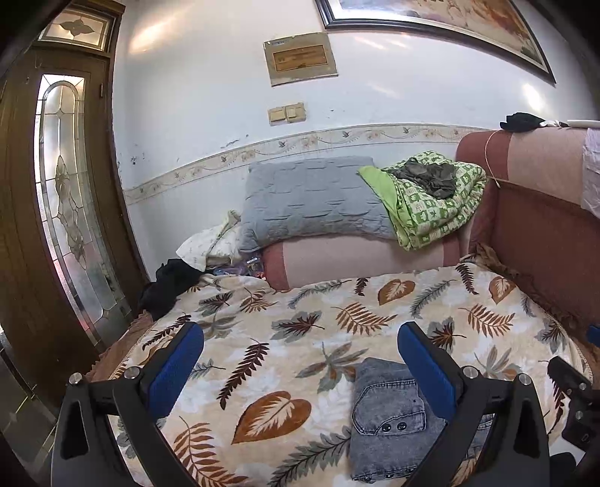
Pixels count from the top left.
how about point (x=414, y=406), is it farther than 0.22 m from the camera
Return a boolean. true
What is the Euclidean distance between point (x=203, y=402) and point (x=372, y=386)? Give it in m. 0.357
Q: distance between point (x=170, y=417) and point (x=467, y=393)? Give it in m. 0.541
